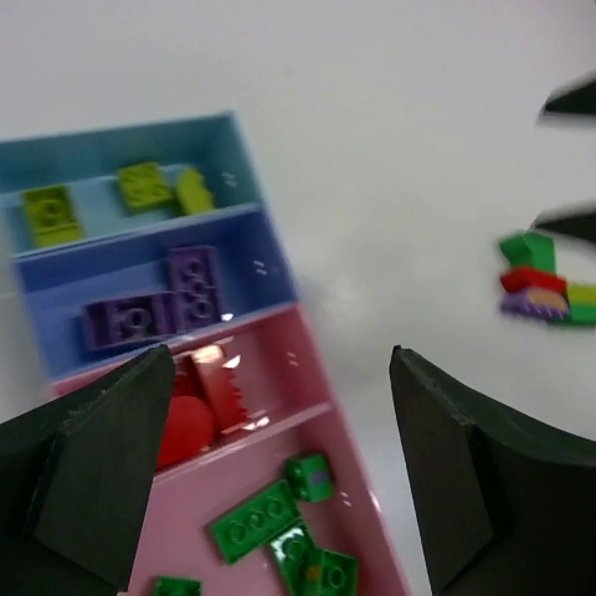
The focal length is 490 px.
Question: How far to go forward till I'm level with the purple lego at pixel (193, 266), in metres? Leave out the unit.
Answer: 0.177

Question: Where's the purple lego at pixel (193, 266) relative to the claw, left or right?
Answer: left

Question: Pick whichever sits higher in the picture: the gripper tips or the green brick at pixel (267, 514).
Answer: the gripper tips

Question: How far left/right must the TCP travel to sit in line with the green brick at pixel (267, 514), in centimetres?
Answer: 1.8 left

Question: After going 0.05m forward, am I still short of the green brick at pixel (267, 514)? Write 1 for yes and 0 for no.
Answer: 0

